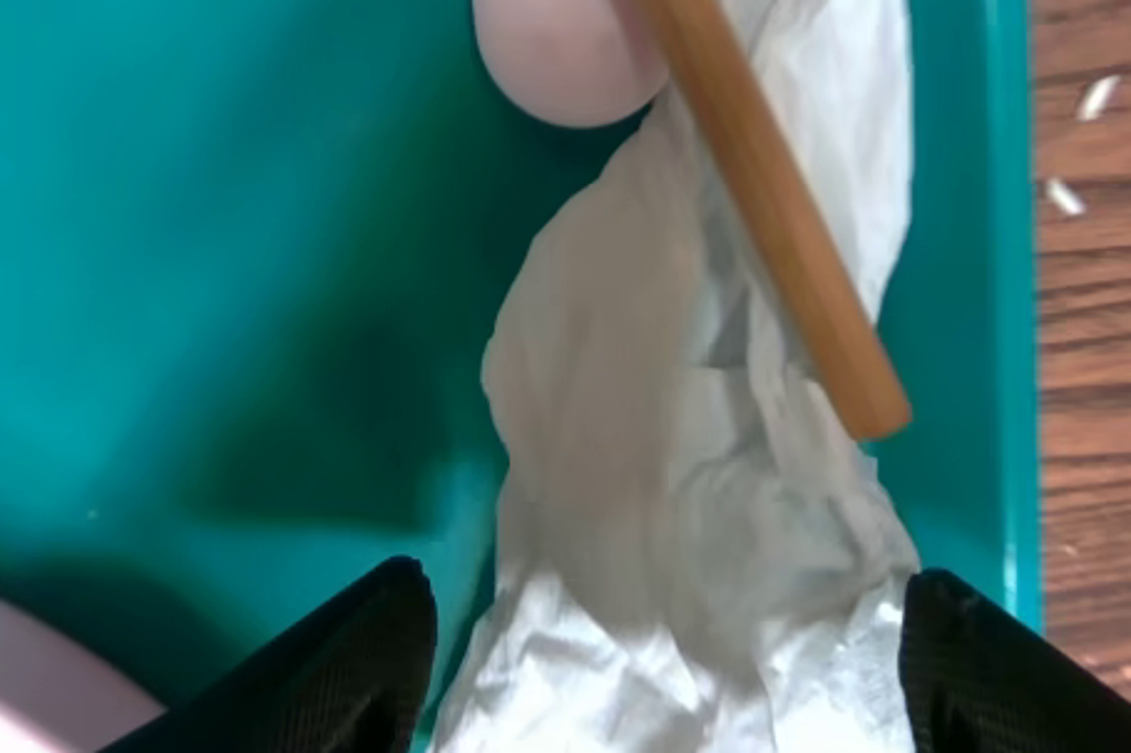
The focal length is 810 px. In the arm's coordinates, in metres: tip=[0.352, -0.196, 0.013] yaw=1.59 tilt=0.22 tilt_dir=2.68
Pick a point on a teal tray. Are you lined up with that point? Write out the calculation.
Teal tray: pixel (217, 180)
Going straight down, the gripper lands at: (664, 600)
Offset right in the image ≈ -0.050 m
Offset up in the image ≈ 0.048 m
Image right, in the arm's axes = (cos(yaw), sin(yaw)) = (cos(1.59), sin(1.59)) = (-0.019, 1.000)
Image up, in the arm's axes = (-sin(yaw), cos(yaw)) = (-1.000, -0.019)
Move = offset right × image right + offset up × image up = -0.050 × (-0.019, 1.000) + 0.048 × (-1.000, -0.019) = (-0.047, -0.051) m
Target = tip + move = (0.352, -0.196) + (-0.047, -0.051) = (0.305, -0.247) m
Length of the move = √((-0.047)² + (-0.051)²) = 0.069 m
Lined up (within 0.02 m)? 0.069 ≥ 0.02, so no
